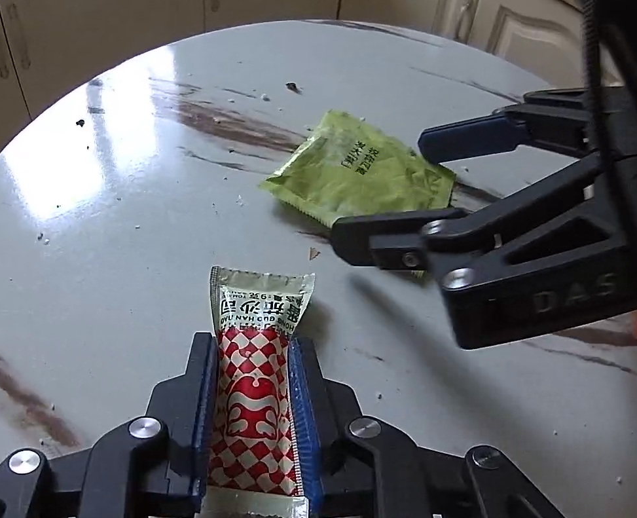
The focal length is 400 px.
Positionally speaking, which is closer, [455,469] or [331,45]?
[455,469]

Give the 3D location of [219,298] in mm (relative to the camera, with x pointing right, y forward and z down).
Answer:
(-33, 137, 13)

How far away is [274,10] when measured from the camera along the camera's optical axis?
0.864 metres

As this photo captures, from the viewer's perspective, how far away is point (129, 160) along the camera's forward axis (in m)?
0.195

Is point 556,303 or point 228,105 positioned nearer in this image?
point 556,303

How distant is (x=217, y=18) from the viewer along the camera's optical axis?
784 millimetres

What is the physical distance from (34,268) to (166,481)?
126mm

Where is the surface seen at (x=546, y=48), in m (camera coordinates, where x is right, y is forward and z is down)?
(0.467, 0.654, -0.397)

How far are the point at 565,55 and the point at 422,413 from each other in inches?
31.46

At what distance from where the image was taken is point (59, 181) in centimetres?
17.9

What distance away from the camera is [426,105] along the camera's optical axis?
0.899 ft

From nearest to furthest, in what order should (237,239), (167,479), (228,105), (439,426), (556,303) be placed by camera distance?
(167,479)
(556,303)
(439,426)
(237,239)
(228,105)

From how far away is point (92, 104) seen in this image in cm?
22.5

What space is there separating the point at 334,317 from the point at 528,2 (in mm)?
812

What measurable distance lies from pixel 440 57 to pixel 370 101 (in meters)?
0.135

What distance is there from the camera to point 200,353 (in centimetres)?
10.5

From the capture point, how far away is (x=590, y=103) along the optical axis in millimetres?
88

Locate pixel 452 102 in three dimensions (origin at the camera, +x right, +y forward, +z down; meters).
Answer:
(0.103, 0.285, -0.114)

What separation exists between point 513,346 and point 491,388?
24mm

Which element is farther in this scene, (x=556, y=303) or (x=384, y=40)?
(x=384, y=40)

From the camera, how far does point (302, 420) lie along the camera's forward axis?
8.7 centimetres

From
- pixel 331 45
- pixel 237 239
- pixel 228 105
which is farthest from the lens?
pixel 331 45

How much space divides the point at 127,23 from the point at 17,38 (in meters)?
0.221
